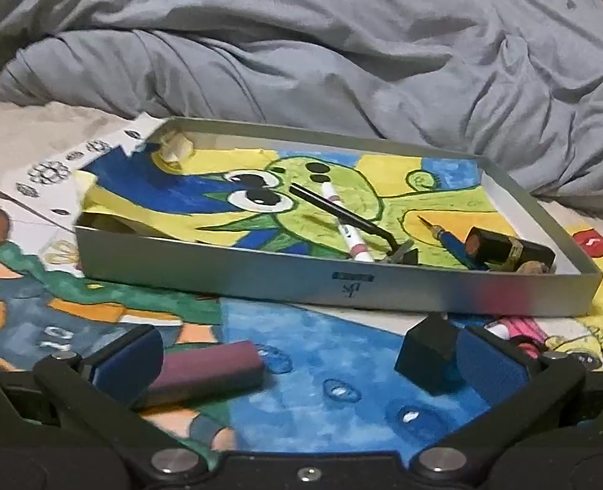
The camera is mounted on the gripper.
Which one is more in the foreground, pixel 380,204 or pixel 72,41?
pixel 380,204
Which one is more in the foreground, pixel 324,253 or pixel 198,370?
pixel 198,370
Which one is more in the foreground, pixel 116,224 or pixel 284,181?
pixel 116,224
